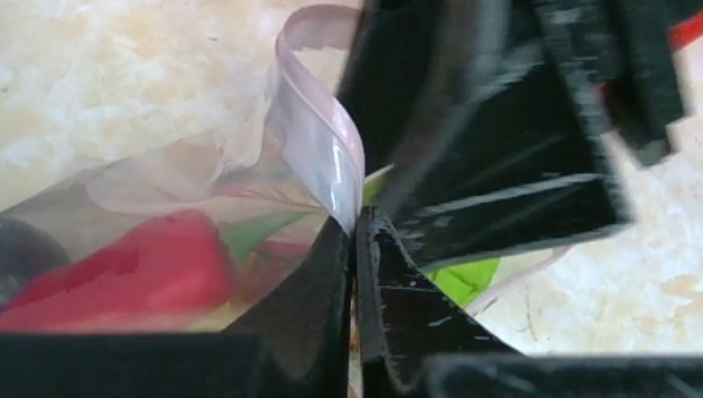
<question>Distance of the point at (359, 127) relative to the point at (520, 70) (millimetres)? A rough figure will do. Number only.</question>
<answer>77</answer>
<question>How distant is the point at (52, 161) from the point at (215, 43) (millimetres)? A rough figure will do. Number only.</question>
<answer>126</answer>
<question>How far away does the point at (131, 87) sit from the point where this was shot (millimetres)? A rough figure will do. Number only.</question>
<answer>422</answer>
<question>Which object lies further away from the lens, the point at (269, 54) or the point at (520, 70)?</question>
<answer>point at (269, 54)</answer>
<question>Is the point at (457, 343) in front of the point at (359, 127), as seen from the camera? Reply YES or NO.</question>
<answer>YES.</answer>
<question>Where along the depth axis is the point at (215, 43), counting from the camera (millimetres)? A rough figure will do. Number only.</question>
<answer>444</answer>
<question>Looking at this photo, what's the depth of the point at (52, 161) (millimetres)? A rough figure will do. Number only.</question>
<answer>396</answer>
